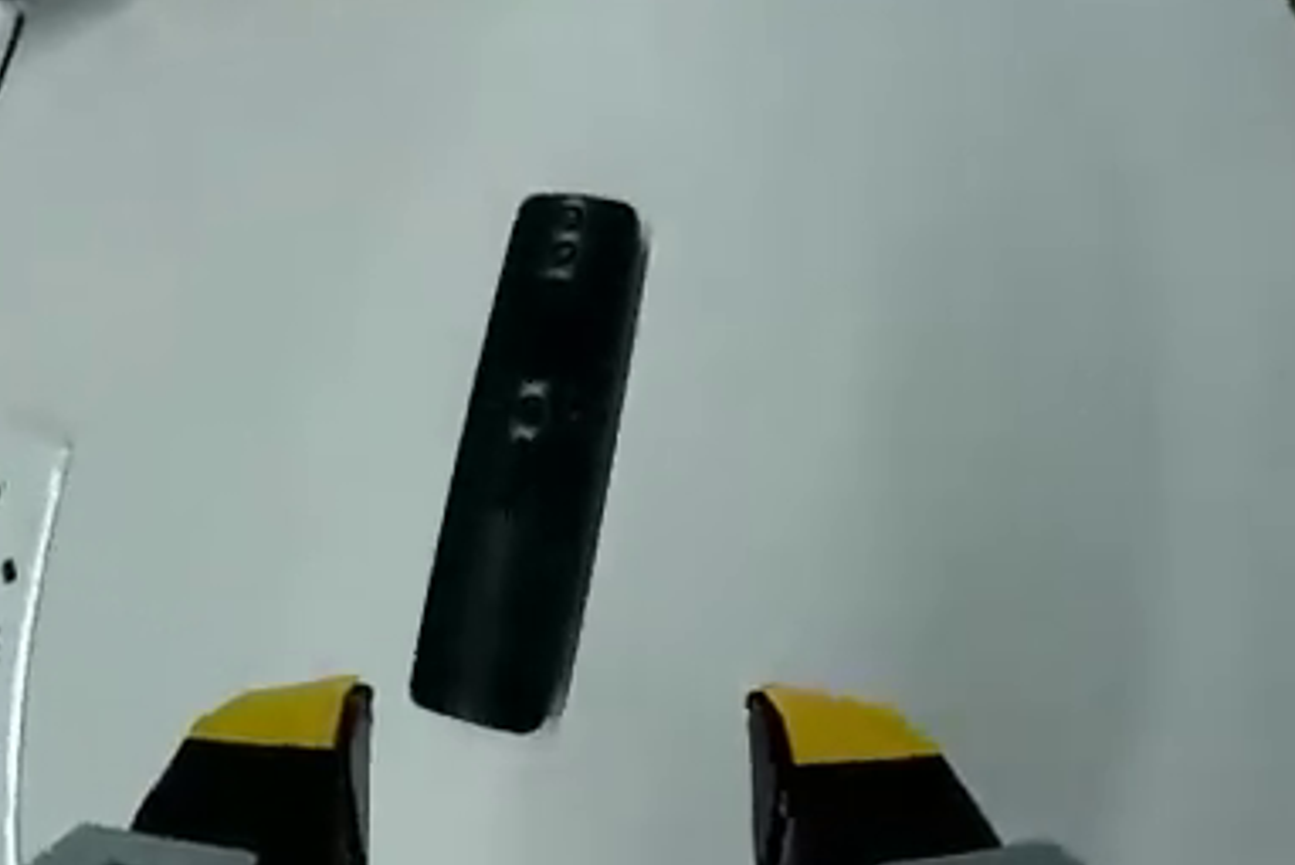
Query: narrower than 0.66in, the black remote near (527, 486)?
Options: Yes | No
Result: No
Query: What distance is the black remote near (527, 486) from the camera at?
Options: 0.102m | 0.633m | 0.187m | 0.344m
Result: 0.187m
